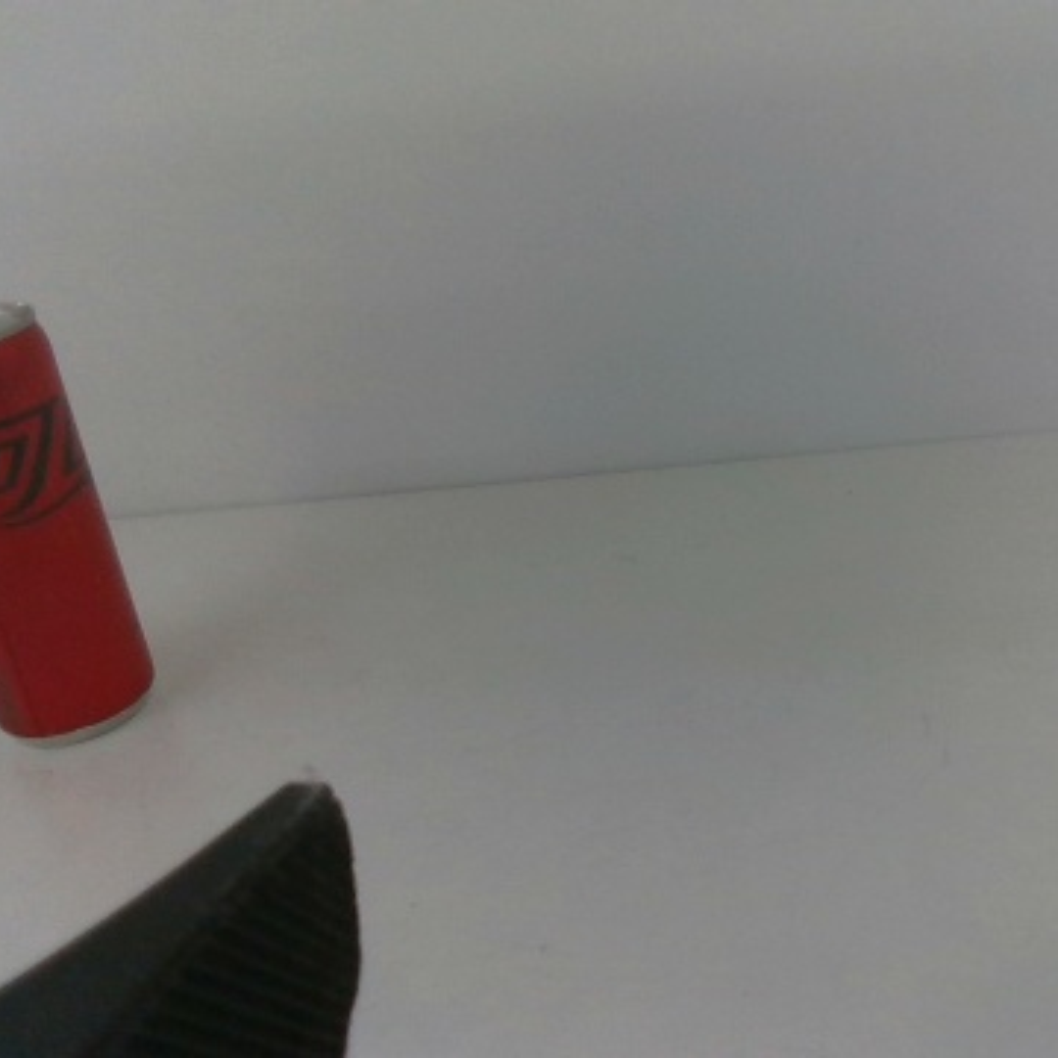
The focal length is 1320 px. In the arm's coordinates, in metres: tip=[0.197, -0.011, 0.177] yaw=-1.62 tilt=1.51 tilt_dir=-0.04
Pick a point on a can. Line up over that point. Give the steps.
Can: at (10, 527)
Going straight down, the gripper lands: below the picture
Gap right in the picture ≈ -0.237 m
Gap up in the picture ≈ 0.302 m
Picture right, in the arm's axes = (cos(yaw), sin(yaw)) = (cos(-1.62), sin(-1.62)) = (-0.049, -0.999)
Picture up, in the arm's axes = (-sin(yaw), cos(yaw)) = (0.999, -0.049)
Move = gap right · picture right + gap up · picture up = -0.237 · (-0.049, -0.999) + 0.302 · (0.999, -0.049) = (0.313, 0.222) m
New position = tip + move = (0.197, -0.011) + (0.313, 0.222) = (0.510, 0.211) m
Length of the move = √(0.313² + 0.222²) = 0.384 m
Already lined up (within 0.02 m)? 0.384 ≥ 0.02, so no
